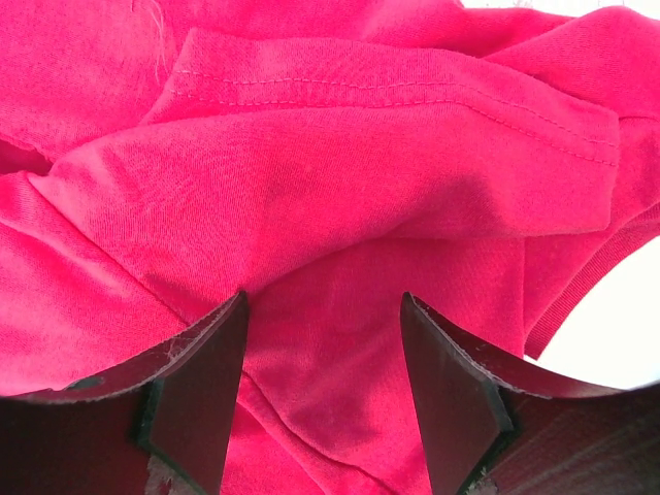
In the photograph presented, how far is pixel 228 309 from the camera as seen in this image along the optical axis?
0.126m

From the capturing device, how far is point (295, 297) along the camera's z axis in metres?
0.152

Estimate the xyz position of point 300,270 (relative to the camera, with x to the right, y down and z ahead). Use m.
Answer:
(-0.010, 0.008, 0.150)

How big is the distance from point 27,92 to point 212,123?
0.065m

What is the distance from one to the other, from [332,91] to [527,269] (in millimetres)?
107

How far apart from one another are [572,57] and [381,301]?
0.114 meters

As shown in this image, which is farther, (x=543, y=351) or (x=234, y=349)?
(x=543, y=351)

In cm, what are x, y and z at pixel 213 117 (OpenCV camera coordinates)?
(-3.7, -4.3, 13.1)

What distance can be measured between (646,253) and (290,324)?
0.154 meters

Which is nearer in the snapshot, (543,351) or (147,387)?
(147,387)

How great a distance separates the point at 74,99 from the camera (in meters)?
0.136

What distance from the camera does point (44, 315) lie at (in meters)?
0.137

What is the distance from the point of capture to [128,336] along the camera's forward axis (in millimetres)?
136

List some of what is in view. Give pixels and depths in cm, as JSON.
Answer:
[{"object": "shirt", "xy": [340, 155], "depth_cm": 13.1}]

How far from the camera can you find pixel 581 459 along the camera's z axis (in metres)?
0.050

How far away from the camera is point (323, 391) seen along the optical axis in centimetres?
15.7

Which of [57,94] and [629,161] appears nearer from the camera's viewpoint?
[57,94]

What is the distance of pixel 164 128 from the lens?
12.7 centimetres
